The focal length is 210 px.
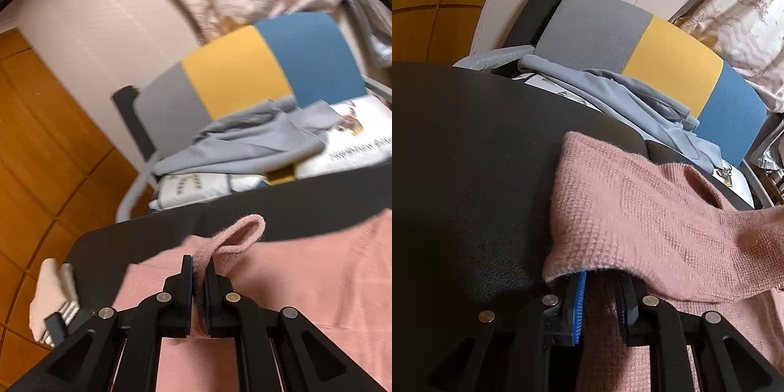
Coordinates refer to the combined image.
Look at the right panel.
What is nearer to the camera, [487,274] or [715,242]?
[487,274]

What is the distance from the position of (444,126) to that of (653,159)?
0.915 ft

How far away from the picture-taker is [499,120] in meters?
0.21

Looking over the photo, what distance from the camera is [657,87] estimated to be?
2.378 feet

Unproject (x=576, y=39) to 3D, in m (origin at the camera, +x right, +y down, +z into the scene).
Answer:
(-0.057, -0.626, 0.652)

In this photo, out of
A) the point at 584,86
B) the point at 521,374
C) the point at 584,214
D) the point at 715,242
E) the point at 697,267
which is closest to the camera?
the point at 521,374

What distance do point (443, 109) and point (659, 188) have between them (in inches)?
10.26

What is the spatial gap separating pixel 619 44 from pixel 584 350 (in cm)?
89.3

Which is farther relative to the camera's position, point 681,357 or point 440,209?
point 440,209

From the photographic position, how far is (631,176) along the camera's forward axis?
17.3 cm

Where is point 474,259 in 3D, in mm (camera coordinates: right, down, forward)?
(-67, 36, 103)

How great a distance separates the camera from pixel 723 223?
0.20 meters

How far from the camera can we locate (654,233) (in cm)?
14.0

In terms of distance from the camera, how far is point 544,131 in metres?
0.22

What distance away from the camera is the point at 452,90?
0.726ft

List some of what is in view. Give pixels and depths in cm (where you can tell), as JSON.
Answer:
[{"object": "pink knit sweater", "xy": [636, 374]}, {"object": "grey-blue garment", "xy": [637, 102], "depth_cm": 64.5}, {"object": "black table", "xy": [435, 173], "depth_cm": 13.0}]

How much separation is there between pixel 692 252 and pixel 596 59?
0.80 metres

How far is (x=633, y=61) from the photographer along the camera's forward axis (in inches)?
26.79
